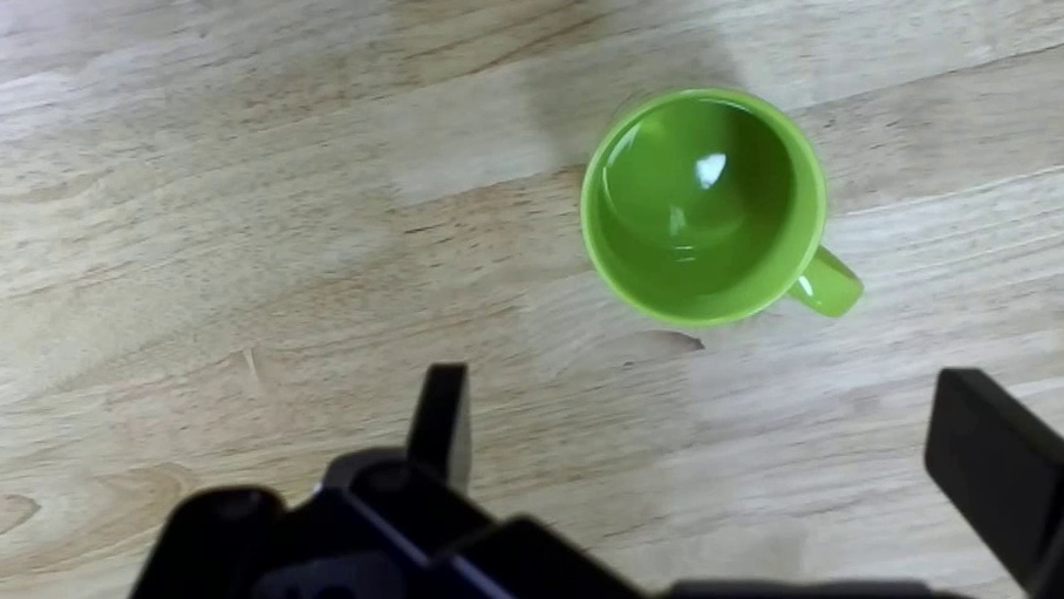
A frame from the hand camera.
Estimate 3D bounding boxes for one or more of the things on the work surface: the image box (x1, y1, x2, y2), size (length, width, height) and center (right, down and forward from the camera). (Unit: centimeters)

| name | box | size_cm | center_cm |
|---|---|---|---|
| green mug | [581, 88, 862, 326] | [10.1, 7.8, 9.4] | [7.2, -4.1, 34.6] |

